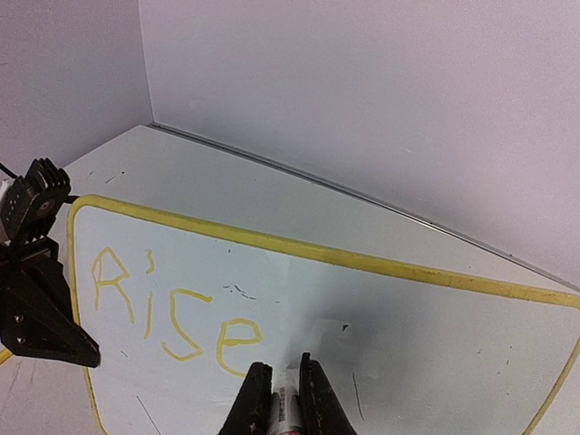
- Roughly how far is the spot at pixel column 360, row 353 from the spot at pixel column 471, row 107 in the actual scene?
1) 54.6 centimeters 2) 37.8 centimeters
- 2
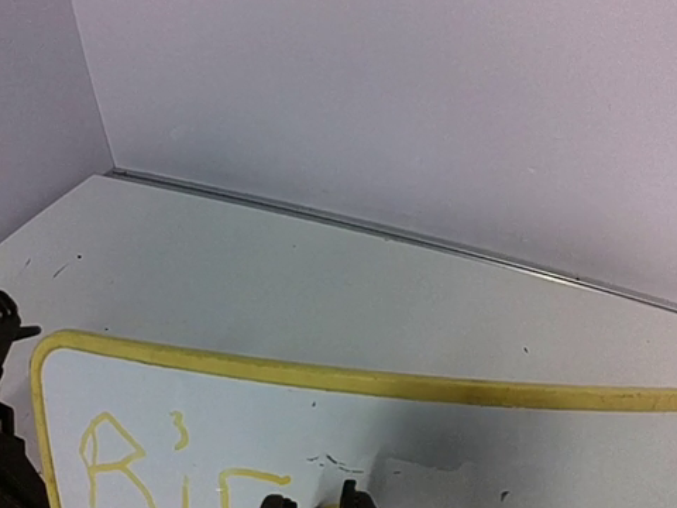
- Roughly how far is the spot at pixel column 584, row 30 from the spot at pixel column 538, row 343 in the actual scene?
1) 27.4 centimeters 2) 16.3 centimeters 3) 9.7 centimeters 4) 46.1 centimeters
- 1
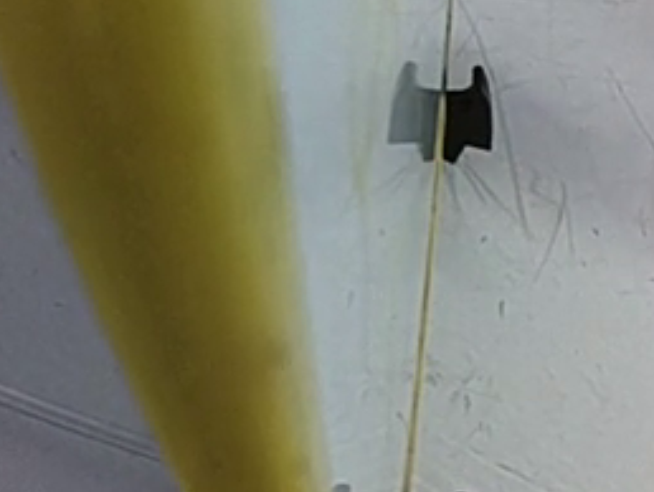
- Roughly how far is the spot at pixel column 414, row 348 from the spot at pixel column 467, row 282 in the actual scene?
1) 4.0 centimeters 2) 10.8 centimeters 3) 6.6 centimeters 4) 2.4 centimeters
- 1
